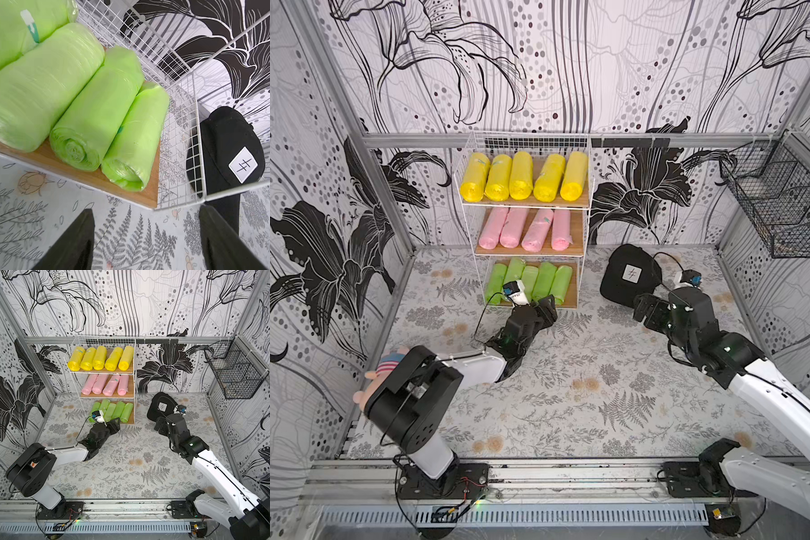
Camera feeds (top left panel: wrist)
Would the hand remain short of the black cap at (230, 141) following a 9.1 cm forward move along its axis? Answer yes or no. yes
Relative to the gripper, is the black cap at (230, 141) on the left? Answer yes or no. no
